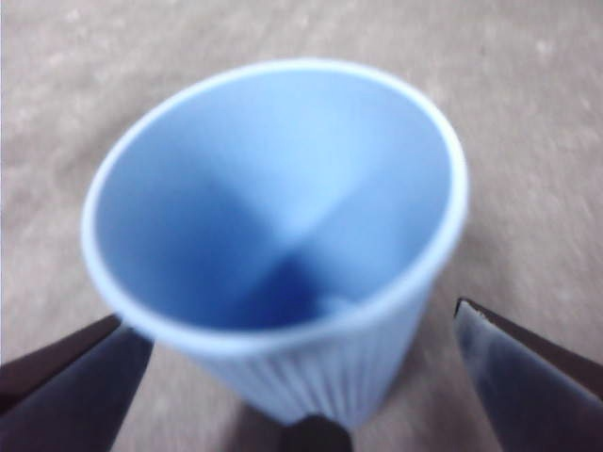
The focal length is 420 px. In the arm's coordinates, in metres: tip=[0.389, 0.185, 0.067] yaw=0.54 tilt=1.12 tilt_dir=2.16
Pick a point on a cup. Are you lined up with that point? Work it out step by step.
Cup: pixel (273, 218)
Going straight down, the gripper lands at: (319, 375)
Gap right in the image ≈ -0.010 m
Gap up in the image ≈ 0.026 m
Image right, in the arm's axes = (cos(yaw), sin(yaw)) = (cos(0.54), sin(0.54)) = (0.858, 0.514)
Image up, in the arm's axes = (-sin(yaw), cos(yaw)) = (-0.514, 0.858)
Move = gap right × image right + gap up × image up = -0.010 × (0.858, 0.514) + 0.026 × (-0.514, 0.858) = (-0.022, 0.017) m
New position = tip + move = (0.389, 0.185) + (-0.022, 0.017) = (0.367, 0.202) m
Length of the move = √((-0.022)² + 0.017²) = 0.028 m
Lined up (within 0.02 m)? 0.028 ≥ 0.02, so no
